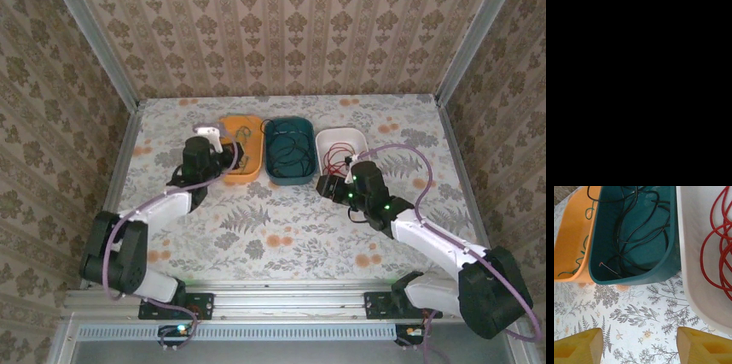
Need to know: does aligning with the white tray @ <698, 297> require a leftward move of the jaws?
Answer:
no
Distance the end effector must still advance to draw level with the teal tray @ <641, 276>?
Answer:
approx. 9.9 centimetres
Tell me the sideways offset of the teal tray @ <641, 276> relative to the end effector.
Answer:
0.3 centimetres right
